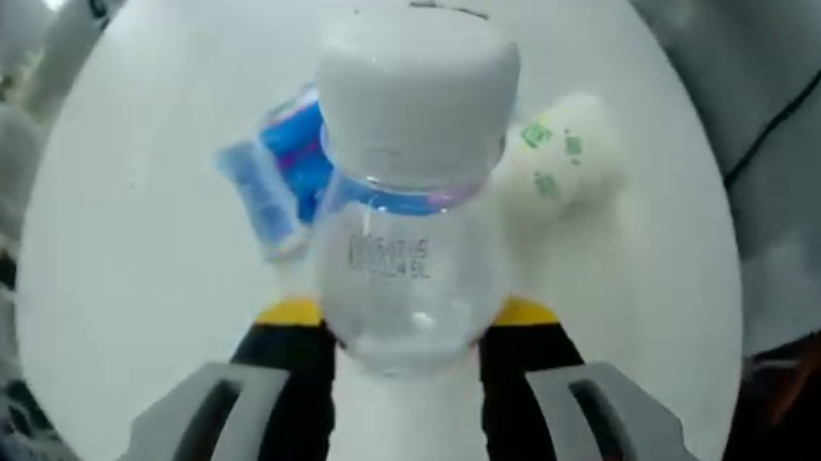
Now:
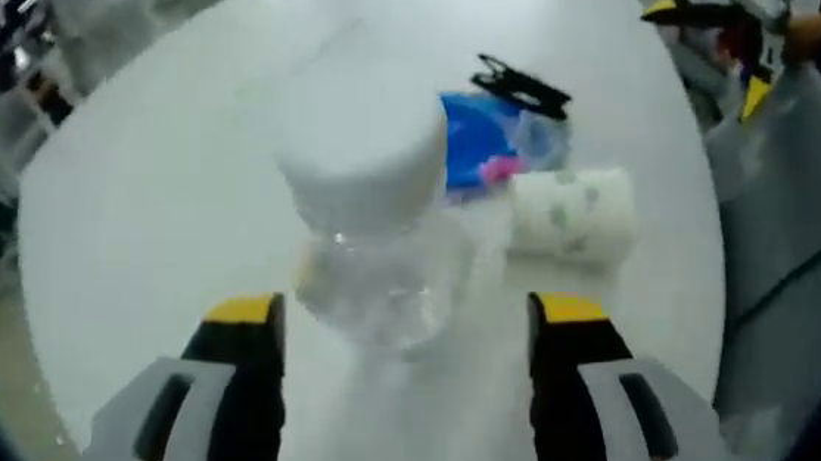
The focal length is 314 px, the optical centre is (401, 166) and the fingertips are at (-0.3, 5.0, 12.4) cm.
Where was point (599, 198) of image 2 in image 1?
[582, 146]
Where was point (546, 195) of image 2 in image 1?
[525, 168]
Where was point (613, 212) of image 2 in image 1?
[600, 154]
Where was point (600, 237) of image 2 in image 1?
[596, 186]
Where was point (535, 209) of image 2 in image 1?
[519, 192]
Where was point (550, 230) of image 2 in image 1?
[541, 203]
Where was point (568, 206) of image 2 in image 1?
[553, 171]
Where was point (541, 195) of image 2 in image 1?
[518, 171]
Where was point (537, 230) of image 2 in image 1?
[528, 210]
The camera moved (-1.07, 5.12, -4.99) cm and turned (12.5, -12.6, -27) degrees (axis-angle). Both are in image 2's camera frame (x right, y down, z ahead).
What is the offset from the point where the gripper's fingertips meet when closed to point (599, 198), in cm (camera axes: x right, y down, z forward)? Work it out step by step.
Same point in image 1: (582, 146)
Lens distortion: significant, but it mostly cancels in the depth
Corrected for the turn = (582, 146) rotated by (-12.5, 12.6, 27) degrees = (667, 338)
Disparity in y = 338 - 198 = 140 px
Pixels from centre = 338 - 166 = 172 px
Depth = (focal length × move down - pixels from centre × move ahead) / disparity = (314 × 5.12 - 172 × (-4.99)) / 140 = (1607.68 - (-858.28)) / 140 = 2465.96 / 140 = 17.6 cm
Right of the camera ≈ 13.0 cm
Down from the camera ≈ 2.1 cm
Offset = (right, down, depth) - fingertips = (13.0, 2.1, 17.6) - (-0.3, 5.0, 12.4) = (13.3, -2.9, 5.2) cm
Would the fingertips close on that exact spot? no
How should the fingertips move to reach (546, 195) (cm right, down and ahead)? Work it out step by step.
Same point in image 1: (525, 168)
Lens distortion: small
Corrected for the turn = (525, 168) rotated by (-12.5, 12.6, 27) degrees = (585, 325)
Disparity in y = 325 - 195 = 130 px
Pixels from centre = 325 - 166 = 159 px
Depth = (focal length × move down - pixels from centre × move ahead) / disparity = (314 × 5.12 - 159 × (-4.99)) / 130 = (1607.68 - (-793.41)) / 130 = 2401.09 / 130 = 18.5 cm
Right of the camera ≈ 9.3 cm
Down from the camera ≈ 1.8 cm
Offset = (right, down, depth) - fingertips = (9.3, 1.8, 18.5) - (-0.3, 5.0, 12.4) = (9.6, -3.2, 6.1) cm
Would the fingertips close on that exact spot? no
